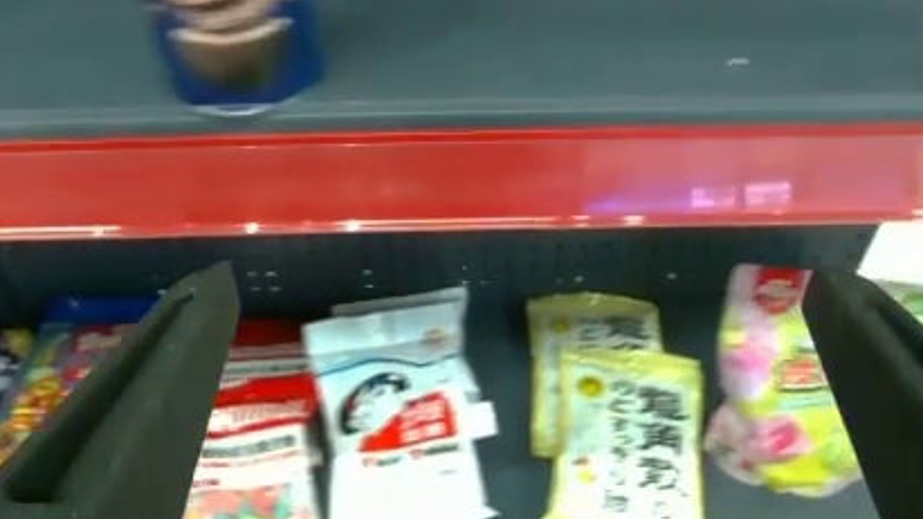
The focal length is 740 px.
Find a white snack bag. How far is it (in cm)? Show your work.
Location: (405, 493)
Edges: (330, 440), (467, 415)
Apparent size = √((467 − 330)² + (440 − 415)²) = 139 px
Actual size ≈ 12.0 cm
Depth = focal length × actual size / apparent size = 740 × 12.0 / 139 = 63.9 cm
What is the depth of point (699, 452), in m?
0.655
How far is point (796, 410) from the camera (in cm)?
58.3
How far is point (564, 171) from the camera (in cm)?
29.4
